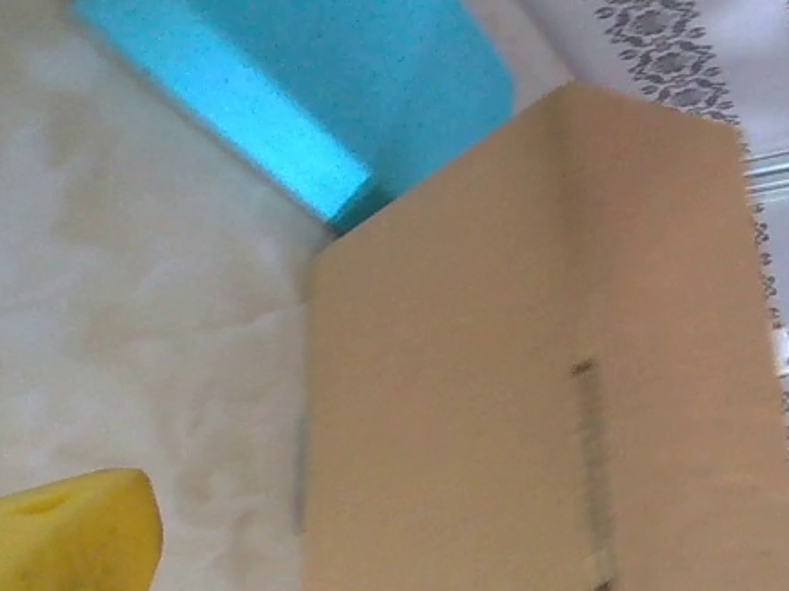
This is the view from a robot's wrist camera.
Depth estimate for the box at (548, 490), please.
Approximately 0.140 metres.
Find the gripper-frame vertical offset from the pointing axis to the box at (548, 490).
Shift 0.032 metres down.
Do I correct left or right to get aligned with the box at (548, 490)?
Looks like right.
